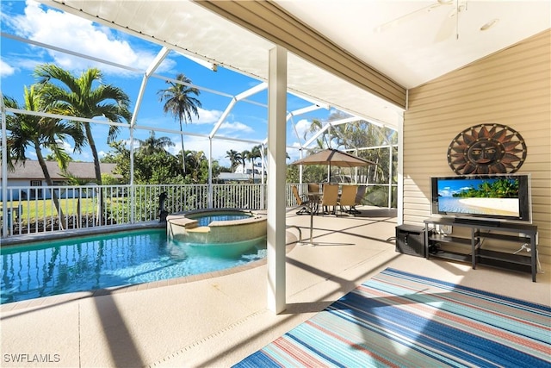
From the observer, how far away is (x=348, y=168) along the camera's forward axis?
11602mm

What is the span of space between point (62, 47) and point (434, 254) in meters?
7.33

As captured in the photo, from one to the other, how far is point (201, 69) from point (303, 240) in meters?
15.1

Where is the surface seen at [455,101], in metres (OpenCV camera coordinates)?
(3.14, -1.44, 4.35)

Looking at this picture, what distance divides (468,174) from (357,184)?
674cm

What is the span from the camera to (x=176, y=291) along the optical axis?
269 cm

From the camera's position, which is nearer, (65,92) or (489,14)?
(489,14)

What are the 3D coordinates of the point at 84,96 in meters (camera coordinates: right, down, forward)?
(-6.23, -2.87, 8.18)

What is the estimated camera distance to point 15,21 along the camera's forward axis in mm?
6480

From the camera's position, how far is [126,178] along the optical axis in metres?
16.6

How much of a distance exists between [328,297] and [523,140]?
3.75m

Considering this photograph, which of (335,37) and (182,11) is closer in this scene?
(182,11)

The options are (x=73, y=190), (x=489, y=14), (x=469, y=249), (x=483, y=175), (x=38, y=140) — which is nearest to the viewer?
(x=489, y=14)

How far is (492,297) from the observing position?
268 cm

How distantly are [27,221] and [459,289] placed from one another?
25.4 feet

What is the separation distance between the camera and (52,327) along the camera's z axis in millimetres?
2029

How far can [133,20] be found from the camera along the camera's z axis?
2264mm

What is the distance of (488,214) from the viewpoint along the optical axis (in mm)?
3600

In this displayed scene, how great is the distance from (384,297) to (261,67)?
10.6 ft

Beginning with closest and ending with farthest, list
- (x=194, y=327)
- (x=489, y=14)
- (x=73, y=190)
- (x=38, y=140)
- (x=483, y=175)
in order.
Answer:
(x=194, y=327) → (x=489, y=14) → (x=483, y=175) → (x=73, y=190) → (x=38, y=140)

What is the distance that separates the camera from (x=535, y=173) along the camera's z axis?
3.60 m

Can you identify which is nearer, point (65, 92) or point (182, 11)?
point (182, 11)

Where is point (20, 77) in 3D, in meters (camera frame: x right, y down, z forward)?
(-11.95, -4.96, 11.72)
